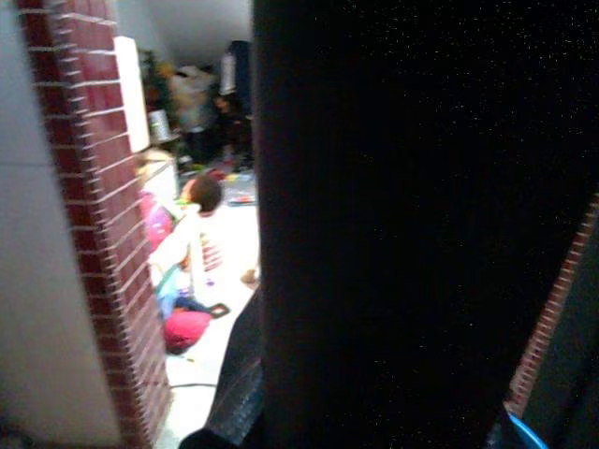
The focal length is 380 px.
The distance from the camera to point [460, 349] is 66 mm.
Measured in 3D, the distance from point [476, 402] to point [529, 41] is 62 mm.
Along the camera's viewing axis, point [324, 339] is 69 mm out.
